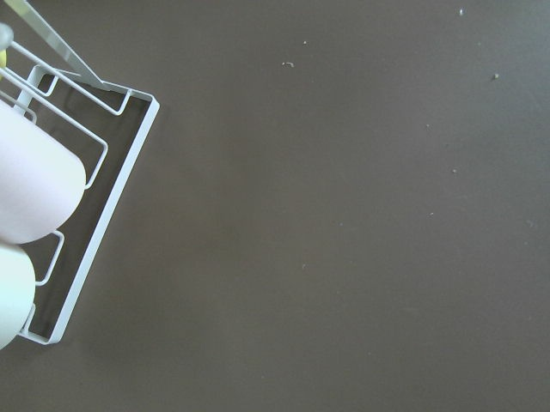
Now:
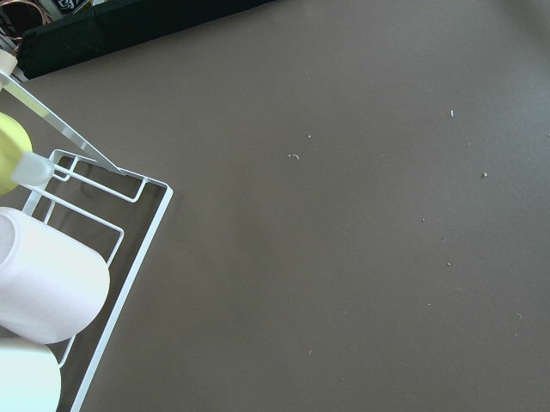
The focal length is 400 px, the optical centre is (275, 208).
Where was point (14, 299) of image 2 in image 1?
out of view
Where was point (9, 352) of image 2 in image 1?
out of view
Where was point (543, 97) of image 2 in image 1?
[508, 74]
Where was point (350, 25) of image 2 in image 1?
out of view
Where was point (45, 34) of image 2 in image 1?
out of view
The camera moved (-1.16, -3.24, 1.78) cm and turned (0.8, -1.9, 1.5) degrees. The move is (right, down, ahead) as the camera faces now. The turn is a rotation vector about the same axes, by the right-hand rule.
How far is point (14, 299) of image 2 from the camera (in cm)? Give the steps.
Match in image 1: out of view, so can't triangulate
Depth by eye ≈ 22.8 cm
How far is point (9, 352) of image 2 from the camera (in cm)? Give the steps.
Match in image 1: out of view, so can't triangulate
Depth by eye ≈ 25.2 cm
